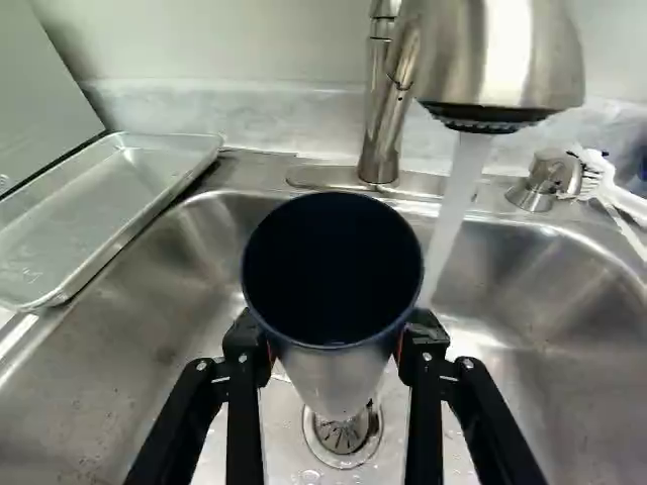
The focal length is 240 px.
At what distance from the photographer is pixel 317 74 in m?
0.349

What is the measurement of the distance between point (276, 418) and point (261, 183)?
13.36 inches

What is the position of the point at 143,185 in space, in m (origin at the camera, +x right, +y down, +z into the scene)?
(-0.277, -0.098, 0.349)

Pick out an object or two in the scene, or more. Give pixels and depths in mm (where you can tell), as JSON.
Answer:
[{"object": "white brush", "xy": [612, 187]}, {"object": "soap pump", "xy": [541, 181], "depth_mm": 279}, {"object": "shallow metal tray", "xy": [96, 216], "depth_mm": 306}, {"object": "cup", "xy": [329, 273], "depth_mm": 171}, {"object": "water stream", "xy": [458, 197]}]

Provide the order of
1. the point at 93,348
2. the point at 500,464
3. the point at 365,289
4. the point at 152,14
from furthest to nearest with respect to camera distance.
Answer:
the point at 152,14 > the point at 93,348 > the point at 365,289 > the point at 500,464

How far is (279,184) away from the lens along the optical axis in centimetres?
34.8

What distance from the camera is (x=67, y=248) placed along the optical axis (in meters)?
0.269

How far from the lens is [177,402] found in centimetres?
10.2

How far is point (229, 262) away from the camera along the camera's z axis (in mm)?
411

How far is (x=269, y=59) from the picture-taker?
346 millimetres

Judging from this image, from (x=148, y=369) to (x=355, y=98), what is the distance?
0.465m

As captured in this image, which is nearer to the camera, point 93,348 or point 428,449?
point 428,449

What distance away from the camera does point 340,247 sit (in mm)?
157

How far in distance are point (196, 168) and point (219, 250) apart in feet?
0.415

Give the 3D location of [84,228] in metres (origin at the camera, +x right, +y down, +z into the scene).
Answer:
(-0.306, -0.029, 0.290)

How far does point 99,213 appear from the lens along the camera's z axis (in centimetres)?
31.0

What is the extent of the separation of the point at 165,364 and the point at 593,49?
680 millimetres
